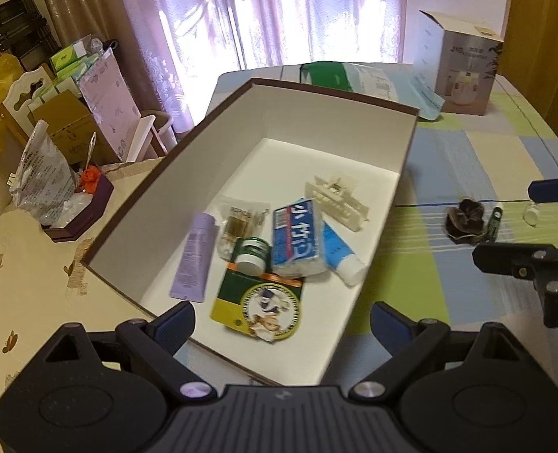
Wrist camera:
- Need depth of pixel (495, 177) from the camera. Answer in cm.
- Roughly 39.3cm from the viewpoint.
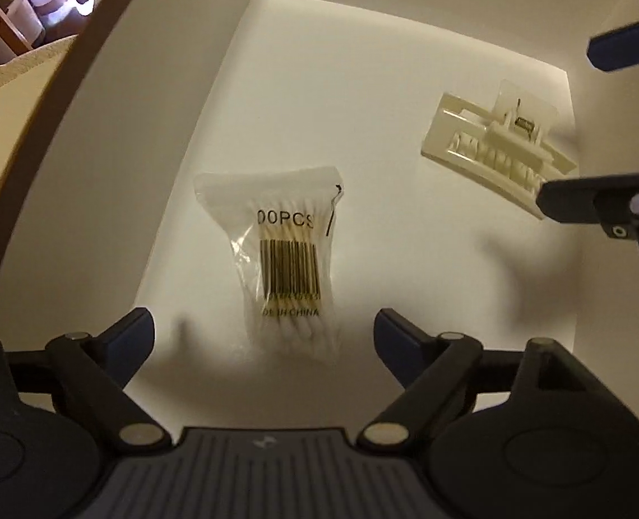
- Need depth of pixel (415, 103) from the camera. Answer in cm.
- Roughly 23.5cm from the viewpoint.
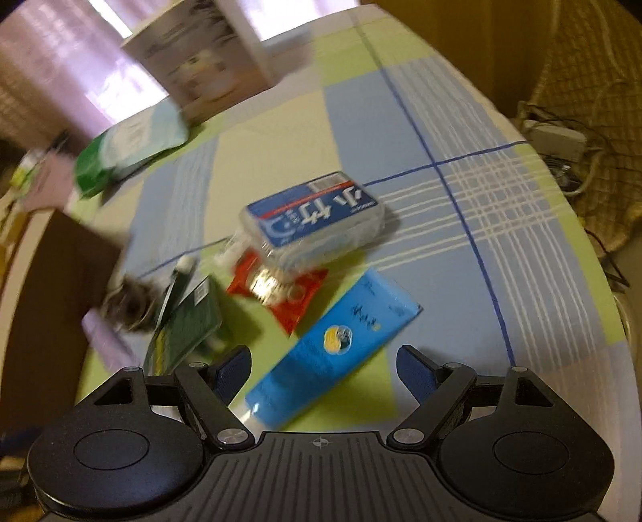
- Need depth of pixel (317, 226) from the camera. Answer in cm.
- Roughly 17.9cm from the viewpoint.
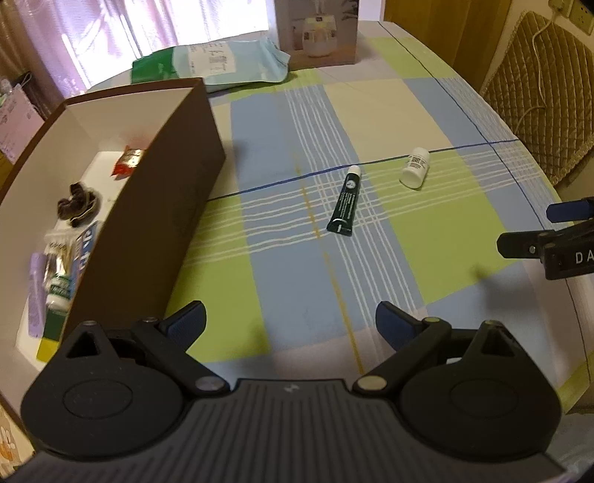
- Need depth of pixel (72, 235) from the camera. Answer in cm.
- Roughly 27.4cm from the viewpoint.
